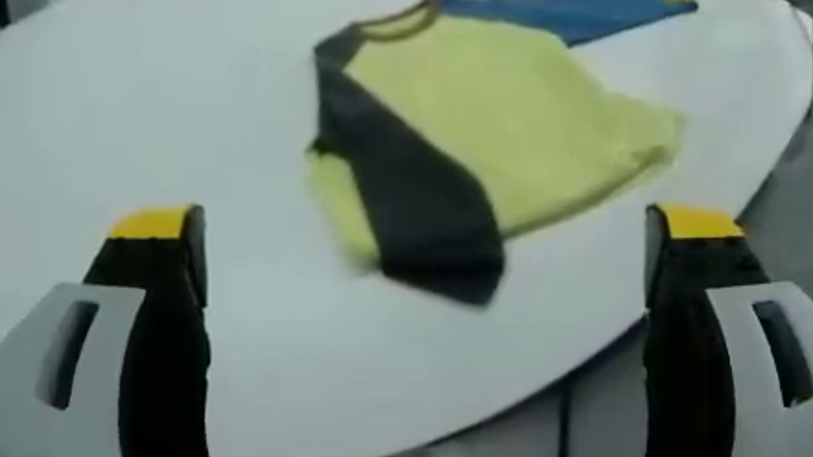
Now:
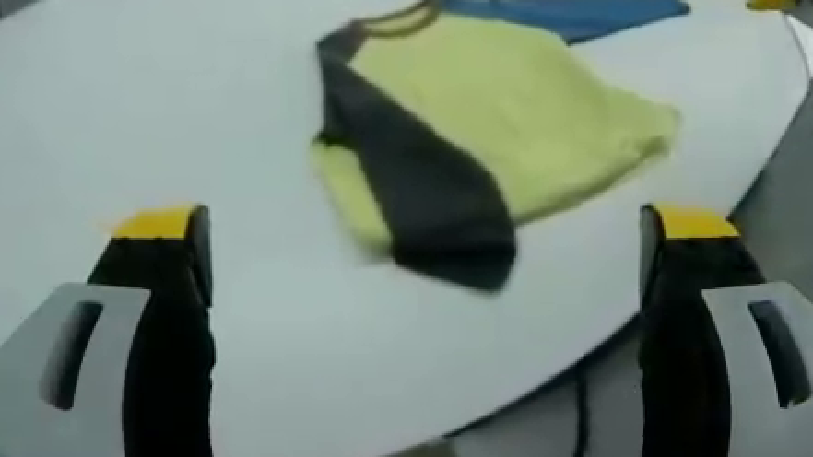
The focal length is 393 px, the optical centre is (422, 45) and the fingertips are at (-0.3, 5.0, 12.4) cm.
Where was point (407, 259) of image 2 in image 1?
[395, 271]
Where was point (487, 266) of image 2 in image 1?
[474, 280]
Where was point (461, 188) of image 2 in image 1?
[452, 201]
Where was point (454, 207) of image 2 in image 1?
[443, 220]
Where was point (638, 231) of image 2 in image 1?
[643, 232]
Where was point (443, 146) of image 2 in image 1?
[436, 156]
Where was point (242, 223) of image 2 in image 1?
[238, 231]
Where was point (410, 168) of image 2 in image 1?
[401, 179]
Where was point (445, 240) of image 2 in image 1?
[433, 254]
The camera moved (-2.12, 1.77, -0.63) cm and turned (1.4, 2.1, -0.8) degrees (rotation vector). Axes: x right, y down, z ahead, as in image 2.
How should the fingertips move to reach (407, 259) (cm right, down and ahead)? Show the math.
Same point in image 1: (395, 271)
Lens distortion: too large to triangulate
Estimated depth ≈ 27.5 cm
Right of the camera ≈ -1.2 cm
Down from the camera ≈ 16.8 cm
From the fingertips = (right, down, depth) − fingertips = (-1.2, 16.8, 27.5) − (-0.3, 5.0, 12.4) = (-0.9, 11.8, 15.1) cm
Between the fingers? no
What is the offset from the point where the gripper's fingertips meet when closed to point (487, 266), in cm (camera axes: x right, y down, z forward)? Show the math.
Same point in image 1: (474, 280)
Lens distortion: noticeable, but triangulation still works here
Corrected for the turn = (474, 280) rotated by (-1.4, -2.1, 0.8) degrees = (457, 293)
Disparity in x = 457 − 487 = -30 px
Pixels from centre = 457 − 422 = 35 px
Depth = (focal length × move right − pixels from centre × move ahead) ÷ disparity = (393 × (-2.12) − 35 × (-0.63)) ÷ (-30) = (-833.16 − (-22.05)) ÷ (-30) = -811.11 ÷ (-30) = 27.0 cm
Right of the camera ≈ 5.1 cm
Down from the camera ≈ 17.4 cm
From the fingertips = (right, down, depth) − fingertips = (5.1, 17.4, 27.0) − (-0.3, 5.0, 12.4) = (5.4, 12.4, 14.6) cm
Between the fingers? no
